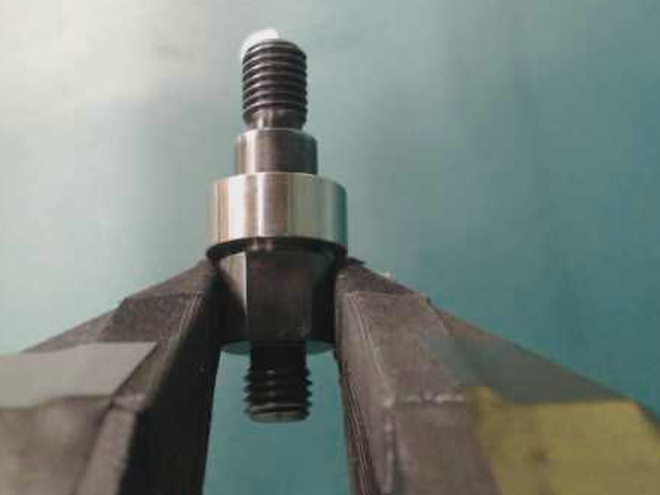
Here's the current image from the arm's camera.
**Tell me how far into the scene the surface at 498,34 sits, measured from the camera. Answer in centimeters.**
28.4 cm.

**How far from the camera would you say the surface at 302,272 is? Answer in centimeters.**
15.4 cm.

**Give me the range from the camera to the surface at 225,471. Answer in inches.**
8.8 in.

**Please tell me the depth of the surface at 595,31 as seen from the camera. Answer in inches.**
11.2 in.

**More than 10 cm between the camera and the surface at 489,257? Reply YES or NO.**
YES.

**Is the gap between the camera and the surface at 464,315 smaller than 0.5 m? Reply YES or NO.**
YES.

